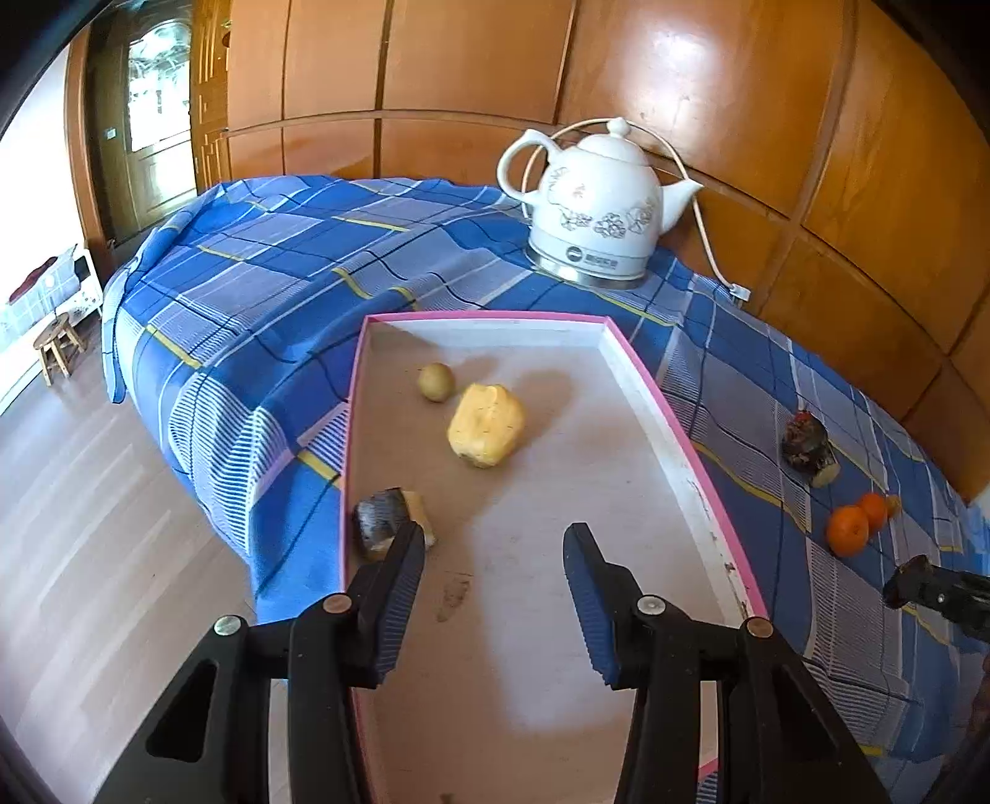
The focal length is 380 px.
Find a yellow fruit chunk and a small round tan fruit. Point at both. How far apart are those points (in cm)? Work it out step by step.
Yellow fruit chunk: at (487, 424), depth ~ 20.0 cm
Small round tan fruit: at (437, 381), depth ~ 22.9 cm
Offset in the image plane ~ 4.1 cm
Depth offset = 22.9 - 20.0 = 2.9 cm
Total distance = sqrt(offset in the image plane**2 + depth offset**2) = sqrt(4.1**2 + 2.9**2) = 5.0 cm
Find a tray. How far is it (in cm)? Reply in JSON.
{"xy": [669, 424], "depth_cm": 21.7}
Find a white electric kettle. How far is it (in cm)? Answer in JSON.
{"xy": [594, 211], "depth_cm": 32.8}
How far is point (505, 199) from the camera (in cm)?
55.9
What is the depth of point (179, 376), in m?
0.235
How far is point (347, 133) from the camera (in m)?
0.595
